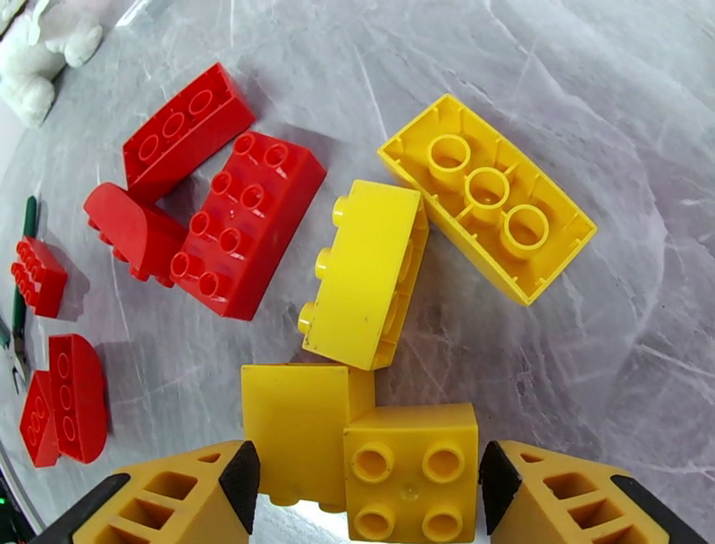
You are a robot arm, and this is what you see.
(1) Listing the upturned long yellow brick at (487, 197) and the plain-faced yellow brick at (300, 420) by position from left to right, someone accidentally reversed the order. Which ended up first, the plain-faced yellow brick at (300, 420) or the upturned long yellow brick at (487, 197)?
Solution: the upturned long yellow brick
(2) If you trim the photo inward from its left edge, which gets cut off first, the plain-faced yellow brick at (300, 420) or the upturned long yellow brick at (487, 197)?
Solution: the plain-faced yellow brick
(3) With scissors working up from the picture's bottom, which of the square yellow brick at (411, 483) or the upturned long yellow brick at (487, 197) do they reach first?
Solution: the square yellow brick
